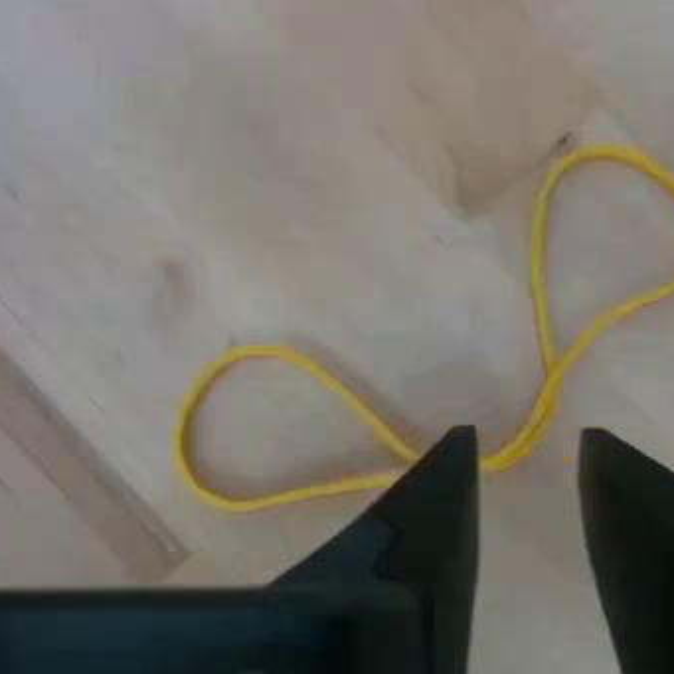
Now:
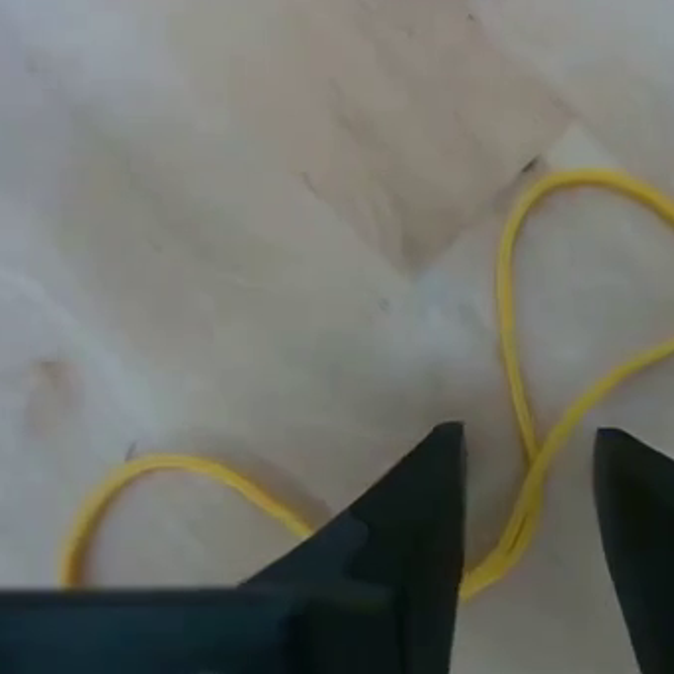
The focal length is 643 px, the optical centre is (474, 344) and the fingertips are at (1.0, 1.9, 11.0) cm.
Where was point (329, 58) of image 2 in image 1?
[407, 41]
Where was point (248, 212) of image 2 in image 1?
[336, 161]
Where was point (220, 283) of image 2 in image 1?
[311, 215]
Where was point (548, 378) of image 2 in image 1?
[568, 307]
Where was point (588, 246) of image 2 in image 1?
[605, 207]
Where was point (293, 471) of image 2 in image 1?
[364, 365]
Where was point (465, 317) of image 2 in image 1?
[504, 256]
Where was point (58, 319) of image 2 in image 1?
[177, 231]
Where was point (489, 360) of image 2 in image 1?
[521, 291]
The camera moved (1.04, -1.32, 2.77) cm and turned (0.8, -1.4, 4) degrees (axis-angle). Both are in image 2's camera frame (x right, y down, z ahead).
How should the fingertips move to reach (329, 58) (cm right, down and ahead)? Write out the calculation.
Match in image 1: (407, 41)
Lens distortion: small
Corrected for the turn = (407, 41) rotated by (-0.8, 1.4, -4) degrees = (403, 57)
Parallax in x = 403 - 329 = 74 px
Pixels from centre = 403 - 474 = -71 px
Depth = (focal length × move right - pixels from centre × move ahead) / parallax = (643 × 1.04 - (-71) × 2.77) / 74 = (668.72 - (-196.67)) / 74 = 865.39 / 74 = 11.7 cm
Right of the camera = (x - centre x) × depth / focal length = (329 - 474) × 11.7 / 643 = -2.6 cm
Down from the camera = (y - centre y) × depth / focal length = (58 - 344) × 11.7 / 643 = -5.2 cm
From the fingertips = (right, down, depth) - fingertips = (-2.6, -5.2, 11.7) - (1.0, 1.9, 11.0) = (-3.6, -7.1, 0.7) cm
If I closed now, would that point be between the fingertips? no
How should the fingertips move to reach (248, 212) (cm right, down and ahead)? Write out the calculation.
Match in image 1: (336, 161)
Lens distortion: small
Corrected for the turn = (336, 161) rotated by (-0.8, 1.4, -4) degrees = (341, 181)
Parallax in x = 341 - 248 = 93 px
Pixels from centre = 341 - 474 = -133 px
Depth = (focal length × move right - pixels from centre × move ahead) / parallax = (643 × 1.04 - (-133) × 2.77) / 93 = (668.72 - (-368.41)) / 93 = 1037.13 / 93 = 11.2 cm
Right of the camera = (x - centre x) × depth / focal length = (248 - 474) × 11.2 / 643 = -3.9 cm
Down from the camera = (y - centre y) × depth / focal length = (212 - 344) × 11.2 / 643 = -2.3 cm
From the fingertips = (right, down, depth) - fingertips = (-3.9, -2.3, 11.2) - (1.0, 1.9, 11.0) = (-4.9, -4.2, 0.2) cm
If I closed now, would that point be between the fingertips? no
